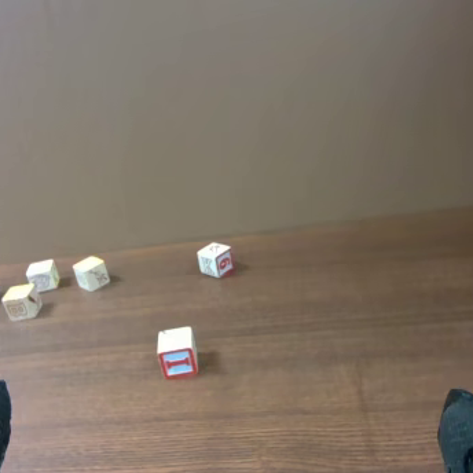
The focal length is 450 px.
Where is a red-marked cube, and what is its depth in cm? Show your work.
Position in the image: (176, 344)
Edge pixels: (173, 329), (181, 377)
Span in pixels = √((181 − 173)² + (377 − 329)²) = 49 px
True span ≈ 4.2 cm
Depth = focal length × true span ÷ span in pixels = 450 × 4.2 ÷ 49 = 38.6 cm
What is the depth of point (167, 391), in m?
0.372
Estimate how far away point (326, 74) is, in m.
0.548
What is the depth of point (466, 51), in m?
0.534
